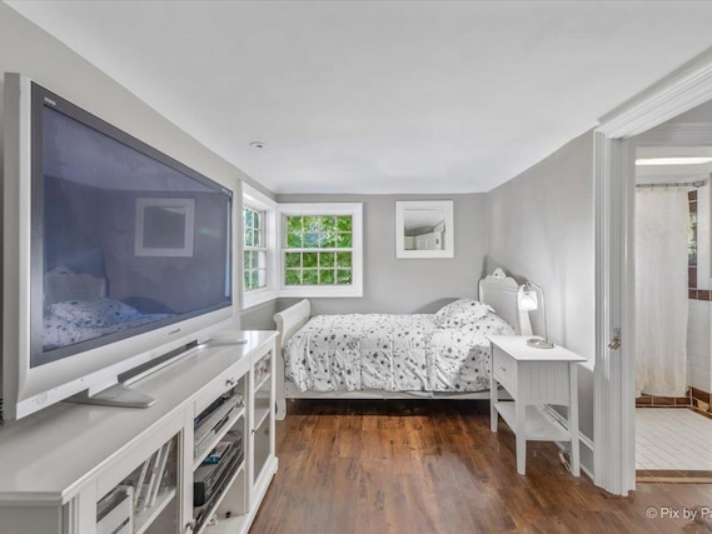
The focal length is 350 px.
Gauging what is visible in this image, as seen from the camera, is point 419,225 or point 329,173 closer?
point 329,173

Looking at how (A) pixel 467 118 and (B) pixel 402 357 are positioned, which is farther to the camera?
(B) pixel 402 357

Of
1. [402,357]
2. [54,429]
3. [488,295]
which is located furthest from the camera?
[488,295]

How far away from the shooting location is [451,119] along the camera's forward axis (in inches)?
82.8

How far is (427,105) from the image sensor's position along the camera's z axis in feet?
6.28

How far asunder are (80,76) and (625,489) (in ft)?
11.3

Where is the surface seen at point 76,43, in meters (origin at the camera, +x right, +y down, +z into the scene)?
(-1.06, -0.85, 1.37)

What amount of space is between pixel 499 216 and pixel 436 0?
319 cm

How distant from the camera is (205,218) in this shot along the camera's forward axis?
6.19 feet

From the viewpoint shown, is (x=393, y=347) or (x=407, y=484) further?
(x=393, y=347)

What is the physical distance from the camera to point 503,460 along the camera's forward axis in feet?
7.85

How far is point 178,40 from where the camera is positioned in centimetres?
135

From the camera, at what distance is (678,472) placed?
7.33ft

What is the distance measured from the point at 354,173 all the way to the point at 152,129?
1917 millimetres

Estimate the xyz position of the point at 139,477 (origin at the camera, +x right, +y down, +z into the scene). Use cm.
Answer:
(-62, 61, 103)

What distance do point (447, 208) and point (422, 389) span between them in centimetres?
240

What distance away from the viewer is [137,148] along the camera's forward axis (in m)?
1.35

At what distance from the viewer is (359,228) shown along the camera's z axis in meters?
4.54

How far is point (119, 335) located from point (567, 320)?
2.68m

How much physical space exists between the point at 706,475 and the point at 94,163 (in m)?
3.61

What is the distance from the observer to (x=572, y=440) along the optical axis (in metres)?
2.22

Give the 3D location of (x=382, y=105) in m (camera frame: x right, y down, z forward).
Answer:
(0.15, -0.87, 1.92)

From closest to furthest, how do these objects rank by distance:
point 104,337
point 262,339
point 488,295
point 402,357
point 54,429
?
point 54,429 < point 104,337 < point 262,339 < point 402,357 < point 488,295
